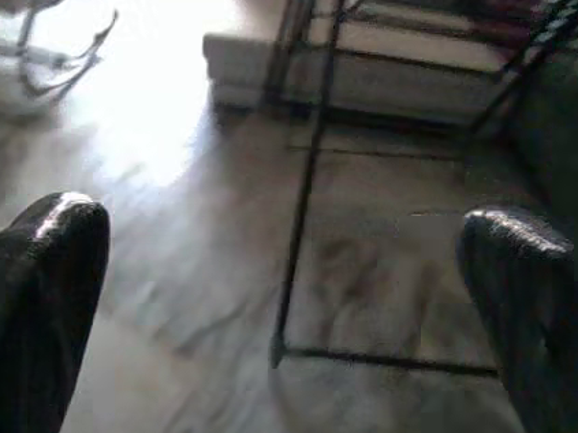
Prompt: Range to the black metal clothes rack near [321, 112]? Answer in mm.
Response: Approx. 760 mm.

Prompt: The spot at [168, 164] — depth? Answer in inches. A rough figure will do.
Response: Approx. 49 in.

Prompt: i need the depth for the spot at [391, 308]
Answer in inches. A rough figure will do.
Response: Approx. 41 in.

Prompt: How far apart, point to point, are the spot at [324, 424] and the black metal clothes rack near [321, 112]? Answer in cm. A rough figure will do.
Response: Approx. 46 cm.

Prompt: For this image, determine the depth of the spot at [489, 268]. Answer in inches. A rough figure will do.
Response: Approx. 4 in.

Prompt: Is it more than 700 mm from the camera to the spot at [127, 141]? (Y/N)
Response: Y.

